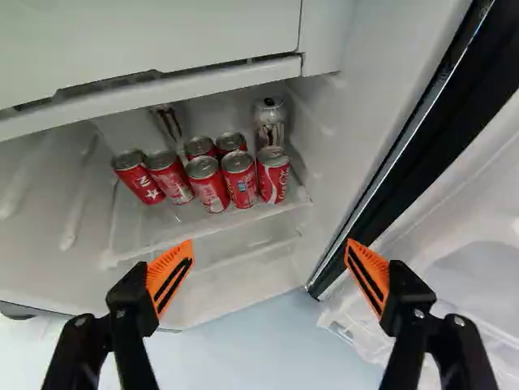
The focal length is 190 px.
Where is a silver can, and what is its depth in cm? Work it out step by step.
Pixel: (269, 114)
Edges: (255, 124), (286, 121)
Apparent size = √((286 - 255)² + (124 - 121)²) = 31 px
True size ≈ 5.6 cm
Distance = focal length · true size / apparent size = 190 · 5.6 / 31 = 34.3 cm
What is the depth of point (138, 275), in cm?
12.1
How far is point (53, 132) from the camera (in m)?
0.298
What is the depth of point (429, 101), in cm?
15.0
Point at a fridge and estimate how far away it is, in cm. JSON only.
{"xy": [397, 89], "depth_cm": 15.6}
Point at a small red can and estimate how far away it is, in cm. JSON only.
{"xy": [272, 160], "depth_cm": 32.2}
